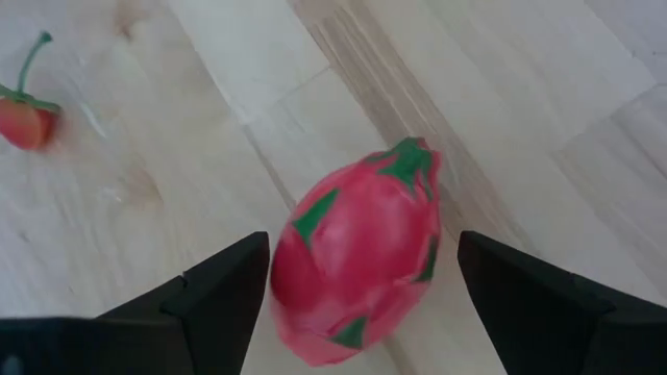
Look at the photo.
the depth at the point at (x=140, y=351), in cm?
4.7 centimeters.

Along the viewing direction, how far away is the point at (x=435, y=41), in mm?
140 millimeters.

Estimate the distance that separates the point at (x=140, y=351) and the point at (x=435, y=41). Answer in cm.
14.4 centimeters.

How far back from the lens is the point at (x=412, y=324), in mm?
125 millimeters.

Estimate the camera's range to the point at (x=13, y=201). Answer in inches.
6.5 inches.

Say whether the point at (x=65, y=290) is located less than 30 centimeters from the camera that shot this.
Yes.

